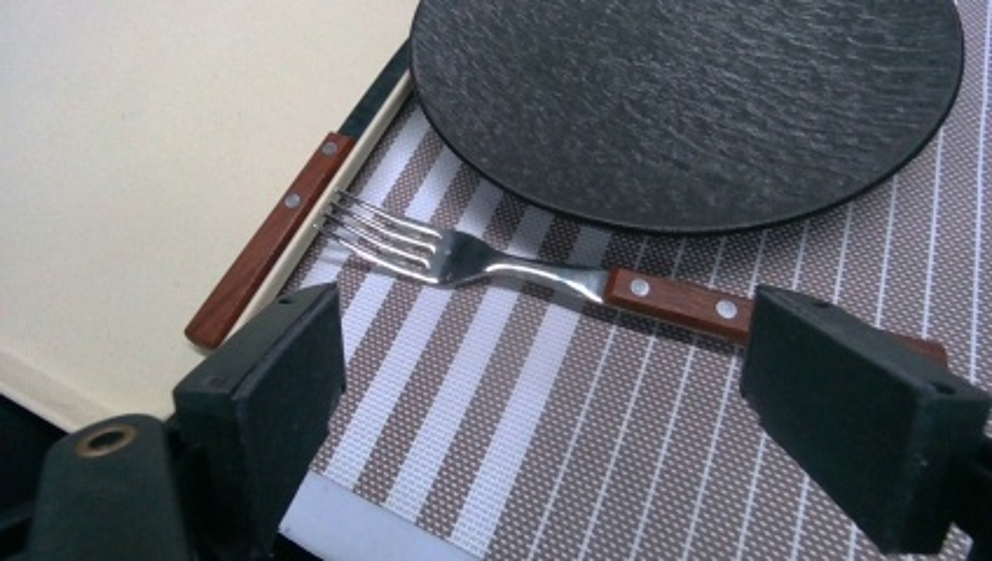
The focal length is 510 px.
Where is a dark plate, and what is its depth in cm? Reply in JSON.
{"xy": [689, 94], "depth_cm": 20.0}
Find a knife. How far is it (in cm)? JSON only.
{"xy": [286, 220], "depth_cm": 19.3}
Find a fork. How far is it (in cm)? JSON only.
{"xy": [532, 267], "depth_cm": 18.2}
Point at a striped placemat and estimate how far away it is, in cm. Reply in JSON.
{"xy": [609, 445], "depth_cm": 15.6}
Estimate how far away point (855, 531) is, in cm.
13.9
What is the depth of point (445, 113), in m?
0.198
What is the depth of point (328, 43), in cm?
25.5
